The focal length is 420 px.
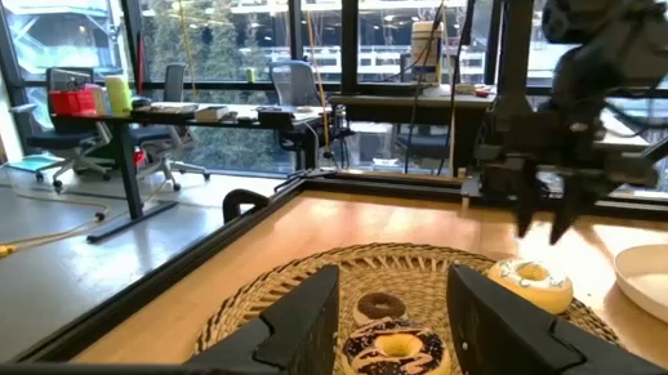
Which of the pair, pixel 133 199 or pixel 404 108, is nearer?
pixel 404 108

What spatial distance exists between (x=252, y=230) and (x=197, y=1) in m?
3.750

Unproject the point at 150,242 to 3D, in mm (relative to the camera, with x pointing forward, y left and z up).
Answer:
(2794, 1201, -367)

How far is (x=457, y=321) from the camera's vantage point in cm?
9.3

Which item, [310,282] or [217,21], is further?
[217,21]

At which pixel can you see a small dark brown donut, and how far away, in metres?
(379, 307), 0.425 metres

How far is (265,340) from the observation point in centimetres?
6.3

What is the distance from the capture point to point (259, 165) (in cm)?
405.4

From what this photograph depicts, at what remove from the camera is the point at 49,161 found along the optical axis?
4596mm

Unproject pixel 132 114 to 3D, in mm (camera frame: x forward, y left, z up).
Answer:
(2518, 1170, 425)

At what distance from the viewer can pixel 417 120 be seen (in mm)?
1087

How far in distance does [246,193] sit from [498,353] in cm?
66.0

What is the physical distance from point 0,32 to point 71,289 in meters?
3.988

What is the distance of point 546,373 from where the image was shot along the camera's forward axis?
0.058 metres

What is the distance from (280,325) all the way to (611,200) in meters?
0.789

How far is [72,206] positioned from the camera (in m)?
3.508

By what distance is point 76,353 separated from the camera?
38.4 cm
